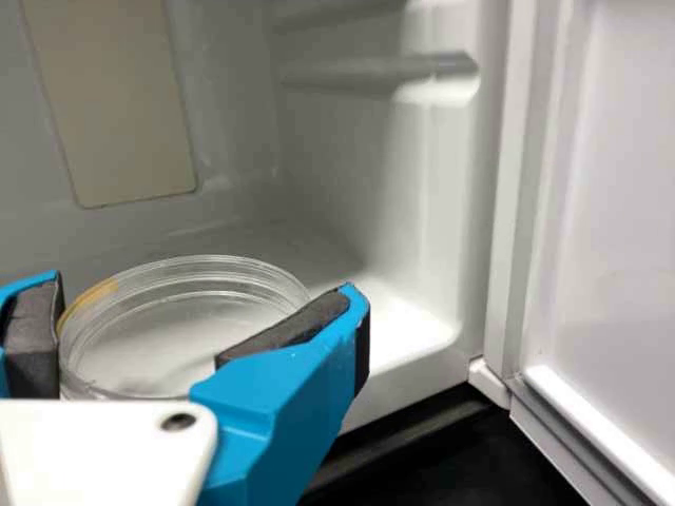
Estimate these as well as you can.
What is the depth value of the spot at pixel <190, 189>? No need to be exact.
approximately 18 inches
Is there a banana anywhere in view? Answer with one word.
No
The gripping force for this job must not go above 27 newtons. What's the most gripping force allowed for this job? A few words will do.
27 newtons
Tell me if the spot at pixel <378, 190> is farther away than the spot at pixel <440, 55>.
yep
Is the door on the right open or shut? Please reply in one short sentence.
The door is open.
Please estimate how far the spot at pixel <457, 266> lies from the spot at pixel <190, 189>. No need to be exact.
approximately 11 inches
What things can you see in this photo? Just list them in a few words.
Clear round dish, blue gripper, white cabinet, beige panel
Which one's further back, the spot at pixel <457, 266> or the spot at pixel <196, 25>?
the spot at pixel <196, 25>
